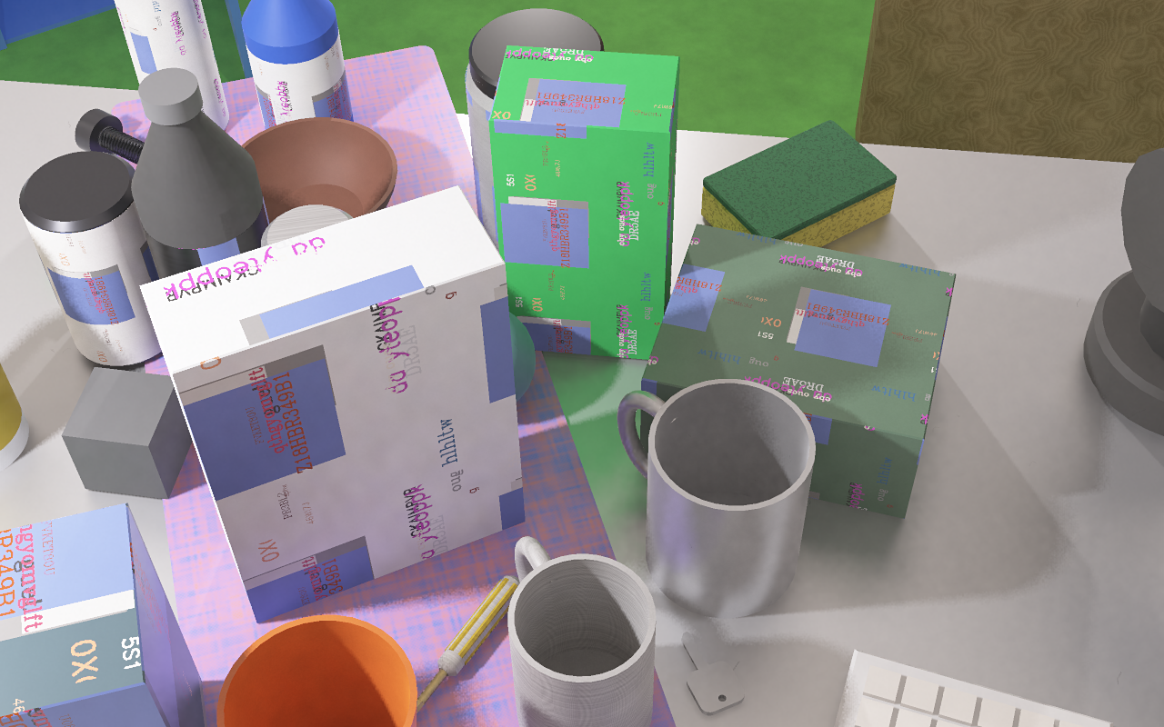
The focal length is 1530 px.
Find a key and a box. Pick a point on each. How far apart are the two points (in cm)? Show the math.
Key: pixel (711, 682), depth ≈ 78.4 cm
Box: pixel (349, 396), depth ≈ 71.4 cm
Gap across the image ≈ 22.9 cm
Depth gap = 78.4 − 71.4 = 7.0 cm
Total distance = √(gap across the image² + depth gap²) = √(22.9² + 7.0²) = 23.9 cm
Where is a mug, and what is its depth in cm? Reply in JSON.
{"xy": [580, 639], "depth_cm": 78.6}
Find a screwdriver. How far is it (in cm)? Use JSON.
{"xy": [472, 634], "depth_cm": 79.2}
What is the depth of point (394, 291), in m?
0.684
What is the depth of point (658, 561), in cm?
80.7
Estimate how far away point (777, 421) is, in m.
0.796
